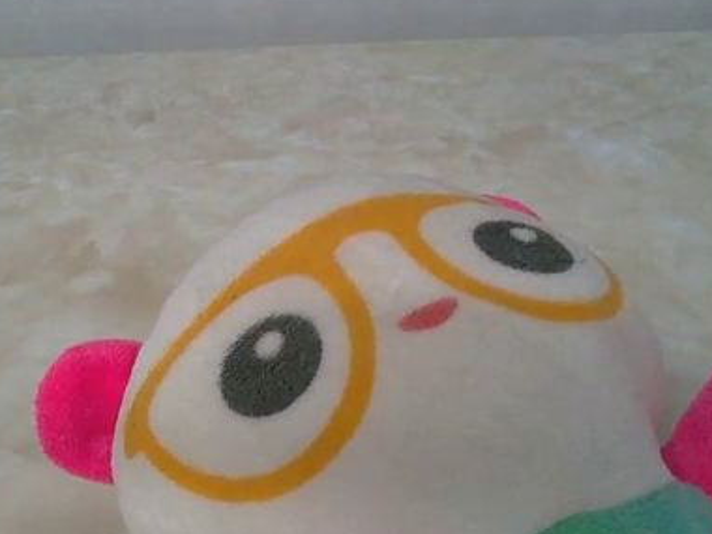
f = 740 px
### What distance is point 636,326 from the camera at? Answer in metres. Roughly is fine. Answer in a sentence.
Relative to the camera, point 636,326 sits at a depth of 0.16 m.

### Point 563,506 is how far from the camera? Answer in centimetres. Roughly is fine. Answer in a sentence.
The estimated depth of point 563,506 from the camera is 12 cm.

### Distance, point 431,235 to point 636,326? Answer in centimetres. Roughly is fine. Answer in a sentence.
Between point 431,235 and point 636,326, the distance is 5 cm.

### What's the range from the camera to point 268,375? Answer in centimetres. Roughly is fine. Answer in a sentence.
Point 268,375 lies at roughly 14 cm from the camera.

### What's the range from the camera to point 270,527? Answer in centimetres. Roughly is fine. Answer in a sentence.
From the lens, point 270,527 is about 13 cm away.

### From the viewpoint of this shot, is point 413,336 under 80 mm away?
No

